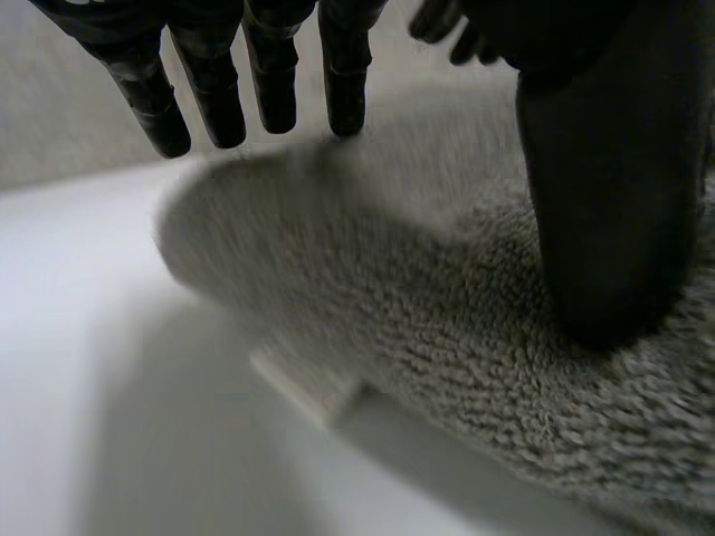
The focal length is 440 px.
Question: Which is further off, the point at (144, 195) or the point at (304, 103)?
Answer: The point at (304, 103) is deeper.

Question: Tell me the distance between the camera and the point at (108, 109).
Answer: Roughly 52.7 cm.

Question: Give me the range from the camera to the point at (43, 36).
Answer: Depth: 47.3 cm.

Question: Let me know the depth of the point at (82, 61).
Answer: Its depth is about 49.8 cm.

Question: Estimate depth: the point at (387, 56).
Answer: 70.7 cm or so.

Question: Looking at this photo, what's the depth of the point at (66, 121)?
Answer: The camera is 50.8 cm from the point at (66, 121).

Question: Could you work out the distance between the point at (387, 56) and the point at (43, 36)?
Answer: The distance is about 46.3 cm.

